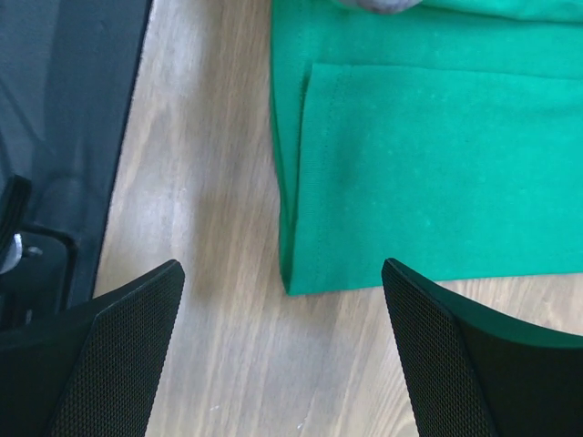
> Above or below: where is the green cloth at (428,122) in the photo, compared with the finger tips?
Above.
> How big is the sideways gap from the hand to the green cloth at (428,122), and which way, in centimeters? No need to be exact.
7 cm right.
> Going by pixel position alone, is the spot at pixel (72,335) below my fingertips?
Yes.
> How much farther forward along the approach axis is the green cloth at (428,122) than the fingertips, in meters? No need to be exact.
0.07 m.
